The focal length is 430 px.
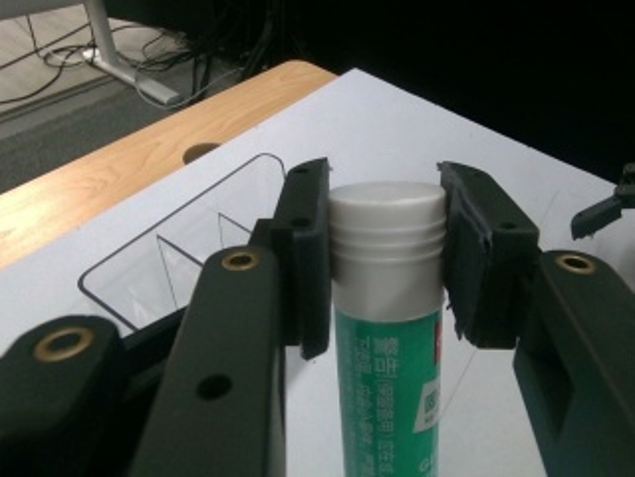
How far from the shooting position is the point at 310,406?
266 millimetres

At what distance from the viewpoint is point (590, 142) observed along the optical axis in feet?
3.31

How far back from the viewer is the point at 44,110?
5.104ft

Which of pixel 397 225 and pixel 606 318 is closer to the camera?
pixel 606 318

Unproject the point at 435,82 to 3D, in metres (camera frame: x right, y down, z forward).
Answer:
(0.332, -0.437, 1.181)

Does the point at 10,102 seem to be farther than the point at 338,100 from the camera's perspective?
Yes

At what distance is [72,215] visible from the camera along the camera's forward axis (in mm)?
386

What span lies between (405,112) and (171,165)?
0.28 metres

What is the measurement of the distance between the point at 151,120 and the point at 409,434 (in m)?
1.65

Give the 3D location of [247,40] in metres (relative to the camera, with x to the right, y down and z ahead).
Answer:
(-0.271, -0.772, 1.709)

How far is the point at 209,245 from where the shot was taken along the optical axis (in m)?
0.26

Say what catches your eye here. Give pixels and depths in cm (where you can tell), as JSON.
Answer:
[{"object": "green tube", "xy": [387, 396], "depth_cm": 10.4}, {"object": "clear tray", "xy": [181, 259]}]

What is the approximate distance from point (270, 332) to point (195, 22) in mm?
1904

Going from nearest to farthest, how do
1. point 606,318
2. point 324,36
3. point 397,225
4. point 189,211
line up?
point 606,318 < point 397,225 < point 189,211 < point 324,36

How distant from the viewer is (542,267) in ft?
0.24

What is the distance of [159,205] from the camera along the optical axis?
1.239ft

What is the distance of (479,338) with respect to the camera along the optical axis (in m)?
0.09

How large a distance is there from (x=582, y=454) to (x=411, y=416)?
5.3 centimetres
